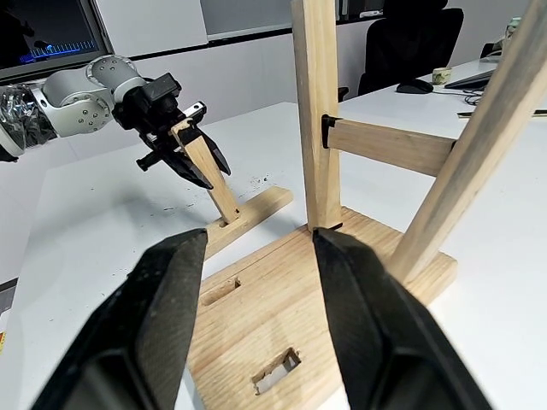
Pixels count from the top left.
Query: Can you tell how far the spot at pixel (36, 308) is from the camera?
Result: about 0.282 m
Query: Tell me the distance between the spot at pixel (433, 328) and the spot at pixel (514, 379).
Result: about 0.188 m
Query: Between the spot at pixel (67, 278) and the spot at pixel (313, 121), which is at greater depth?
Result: the spot at pixel (67, 278)
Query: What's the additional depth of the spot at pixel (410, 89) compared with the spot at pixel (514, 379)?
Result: about 0.612 m
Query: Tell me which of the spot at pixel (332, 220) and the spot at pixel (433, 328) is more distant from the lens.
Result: the spot at pixel (332, 220)
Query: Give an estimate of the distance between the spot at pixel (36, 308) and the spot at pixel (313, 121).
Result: about 0.350 m
